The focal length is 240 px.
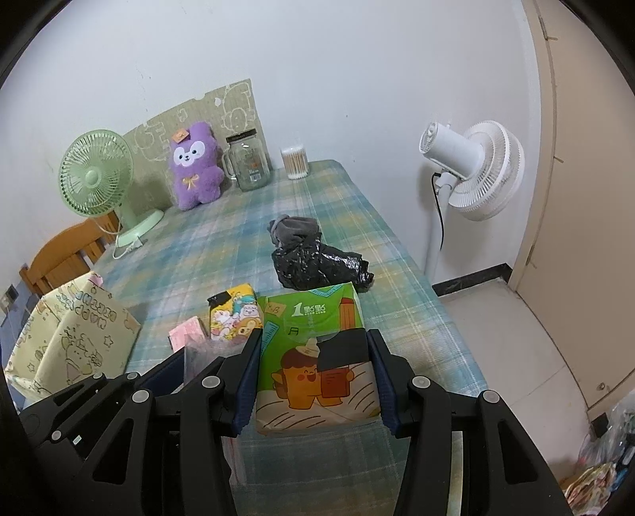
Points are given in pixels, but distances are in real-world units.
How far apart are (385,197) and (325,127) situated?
292 millimetres

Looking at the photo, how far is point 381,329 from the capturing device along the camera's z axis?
0.642ft

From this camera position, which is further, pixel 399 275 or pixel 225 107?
pixel 225 107

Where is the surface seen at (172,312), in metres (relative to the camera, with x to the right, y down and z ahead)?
(-0.177, 0.048, 0.262)

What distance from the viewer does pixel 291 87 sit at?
1.607 ft

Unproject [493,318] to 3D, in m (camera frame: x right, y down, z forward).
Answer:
(0.835, 0.212, 0.914)

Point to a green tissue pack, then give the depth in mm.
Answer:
[314, 349], 101 mm

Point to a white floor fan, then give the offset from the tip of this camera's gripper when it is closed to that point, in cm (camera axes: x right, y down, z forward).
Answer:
(472,171), offset (38.8, -29.0, 34.5)

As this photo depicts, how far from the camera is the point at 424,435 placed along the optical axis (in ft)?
0.169

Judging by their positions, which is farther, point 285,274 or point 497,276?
point 497,276

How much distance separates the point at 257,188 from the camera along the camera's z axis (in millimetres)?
536

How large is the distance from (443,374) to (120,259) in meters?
0.631

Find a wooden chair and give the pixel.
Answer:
(64, 254)

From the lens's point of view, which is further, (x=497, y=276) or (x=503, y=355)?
(x=497, y=276)

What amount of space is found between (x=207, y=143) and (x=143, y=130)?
0.783 feet

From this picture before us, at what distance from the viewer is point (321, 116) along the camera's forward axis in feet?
1.808

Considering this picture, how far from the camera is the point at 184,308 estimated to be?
0.866 ft

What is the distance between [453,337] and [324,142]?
1.956 ft

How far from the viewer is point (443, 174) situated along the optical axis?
526mm

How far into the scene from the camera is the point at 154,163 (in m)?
0.546
